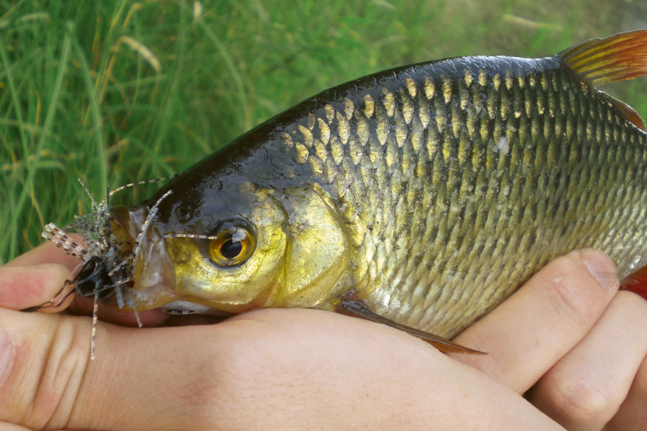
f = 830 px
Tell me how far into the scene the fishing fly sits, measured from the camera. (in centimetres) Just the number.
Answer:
20.3
